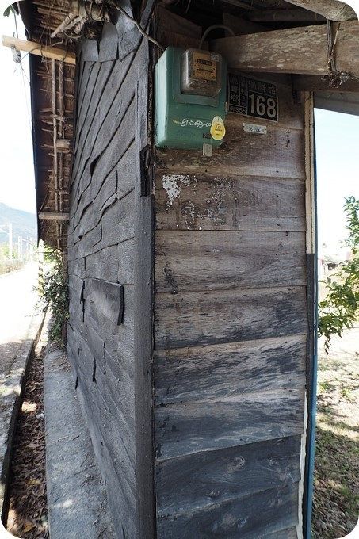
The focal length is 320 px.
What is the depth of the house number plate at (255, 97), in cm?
152.5
